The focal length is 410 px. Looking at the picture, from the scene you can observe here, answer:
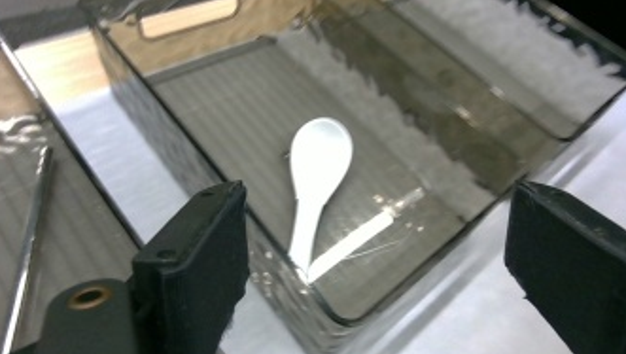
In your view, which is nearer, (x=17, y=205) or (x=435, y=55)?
(x=17, y=205)

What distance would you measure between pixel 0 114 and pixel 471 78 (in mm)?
322

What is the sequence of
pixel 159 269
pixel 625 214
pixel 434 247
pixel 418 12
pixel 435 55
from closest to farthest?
pixel 159 269 → pixel 434 247 → pixel 435 55 → pixel 625 214 → pixel 418 12

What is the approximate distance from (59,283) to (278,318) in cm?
12.2

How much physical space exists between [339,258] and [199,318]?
0.20 meters

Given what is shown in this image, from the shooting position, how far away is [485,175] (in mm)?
262

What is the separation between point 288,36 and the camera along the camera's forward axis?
370 mm

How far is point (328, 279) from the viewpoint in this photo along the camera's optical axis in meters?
0.26

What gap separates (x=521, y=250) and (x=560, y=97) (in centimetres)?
36.0

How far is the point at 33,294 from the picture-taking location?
0.755 feet

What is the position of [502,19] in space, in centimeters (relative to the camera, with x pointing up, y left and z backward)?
(15.8, -19.1, -39.8)

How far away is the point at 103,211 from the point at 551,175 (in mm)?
345

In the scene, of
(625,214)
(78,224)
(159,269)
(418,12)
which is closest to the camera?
(159,269)

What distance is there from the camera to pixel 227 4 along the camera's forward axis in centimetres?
34.0

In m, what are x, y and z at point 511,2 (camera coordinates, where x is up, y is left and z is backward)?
(0.170, -0.194, -0.383)

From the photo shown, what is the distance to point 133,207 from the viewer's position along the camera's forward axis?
270 mm

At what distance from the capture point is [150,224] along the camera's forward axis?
0.26m

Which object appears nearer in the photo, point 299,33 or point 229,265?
point 229,265

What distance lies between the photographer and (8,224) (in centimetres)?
25.1

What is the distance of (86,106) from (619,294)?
0.34 metres

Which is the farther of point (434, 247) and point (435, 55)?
point (435, 55)

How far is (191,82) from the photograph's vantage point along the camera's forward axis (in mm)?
341

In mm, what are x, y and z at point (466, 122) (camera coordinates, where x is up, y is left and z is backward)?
(35, -98, -255)
